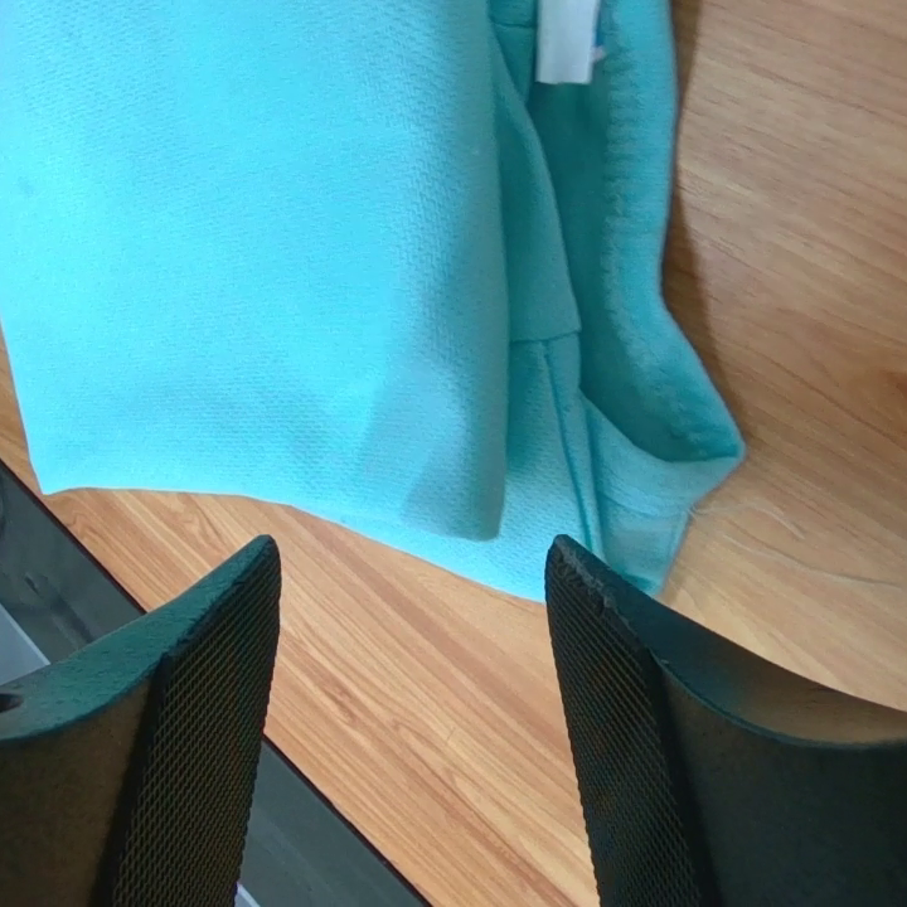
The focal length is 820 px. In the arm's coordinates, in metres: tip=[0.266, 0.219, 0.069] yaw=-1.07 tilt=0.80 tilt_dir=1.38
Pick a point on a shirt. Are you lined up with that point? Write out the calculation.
Shirt: pixel (267, 266)
Where the gripper would land if it went straight down: (493, 497)
Error right in the image: about -0.052 m
Error up in the image: about 0.043 m
Image right, in the arm's axes = (cos(yaw), sin(yaw)) = (cos(-1.07), sin(-1.07)) = (0.480, -0.877)
Image up, in the arm's axes = (-sin(yaw), cos(yaw)) = (0.877, 0.480)
Move = error right * image right + error up * image up = -0.052 * (0.480, -0.877) + 0.043 * (0.877, 0.480) = (0.013, 0.066) m
Target = tip + move = (0.266, 0.219) + (0.013, 0.066) = (0.279, 0.285) m
Distance to move = sqrt(0.013^2 + 0.066^2) = 0.067 m
Lined up (within 0.02 m)? 0.067 >= 0.02, so no
